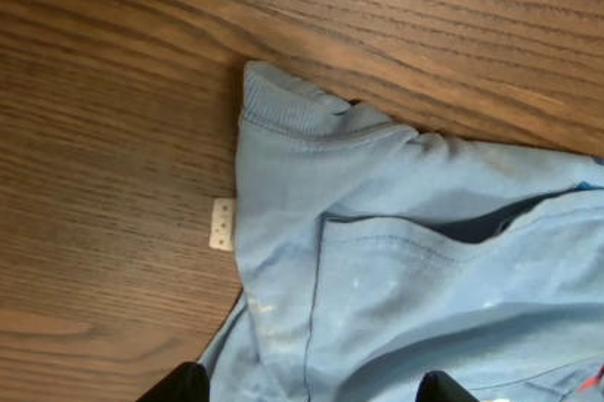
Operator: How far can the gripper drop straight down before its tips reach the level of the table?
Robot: 12.5 cm.
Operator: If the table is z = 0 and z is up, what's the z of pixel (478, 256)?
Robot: 1.6 cm.
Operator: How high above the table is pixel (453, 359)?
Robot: 2.0 cm.
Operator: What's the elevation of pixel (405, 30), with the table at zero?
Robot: 0.0 cm.
